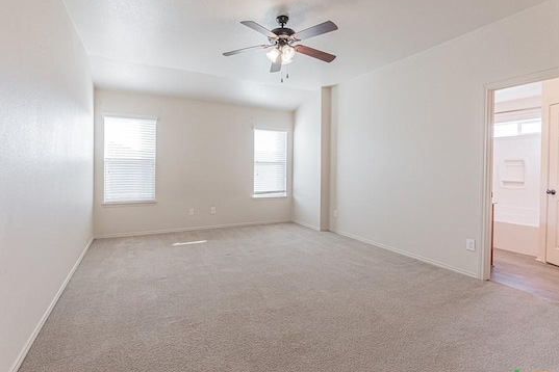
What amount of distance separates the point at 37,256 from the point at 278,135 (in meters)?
5.04

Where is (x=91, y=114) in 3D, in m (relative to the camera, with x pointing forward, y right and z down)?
(4.16, -2.89, -1.10)

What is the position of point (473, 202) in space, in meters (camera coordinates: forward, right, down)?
(3.29, 2.16, 0.17)

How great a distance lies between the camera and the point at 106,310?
92.4 inches

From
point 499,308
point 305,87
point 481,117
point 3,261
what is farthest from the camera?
point 305,87

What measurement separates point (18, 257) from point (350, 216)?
4.43m

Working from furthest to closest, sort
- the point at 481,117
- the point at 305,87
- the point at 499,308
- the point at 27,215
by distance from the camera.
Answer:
the point at 305,87 → the point at 481,117 → the point at 499,308 → the point at 27,215

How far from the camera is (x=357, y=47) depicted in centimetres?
355

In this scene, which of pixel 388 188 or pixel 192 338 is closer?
pixel 192 338

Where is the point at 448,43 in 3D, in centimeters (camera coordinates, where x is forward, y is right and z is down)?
(341, 200, -171)

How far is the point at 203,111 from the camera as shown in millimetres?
5512

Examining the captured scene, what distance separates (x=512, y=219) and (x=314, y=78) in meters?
4.77

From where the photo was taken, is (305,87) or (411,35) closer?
(411,35)

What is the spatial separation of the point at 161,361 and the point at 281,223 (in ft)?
15.0

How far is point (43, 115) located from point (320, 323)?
2619 millimetres

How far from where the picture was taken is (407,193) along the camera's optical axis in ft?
13.2

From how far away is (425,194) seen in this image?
380 cm

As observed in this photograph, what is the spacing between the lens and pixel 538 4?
8.76 feet

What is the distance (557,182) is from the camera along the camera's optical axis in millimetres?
3703

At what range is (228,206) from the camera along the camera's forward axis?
586 centimetres

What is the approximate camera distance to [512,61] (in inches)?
115

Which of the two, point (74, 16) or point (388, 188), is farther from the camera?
point (388, 188)

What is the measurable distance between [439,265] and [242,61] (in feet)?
12.3
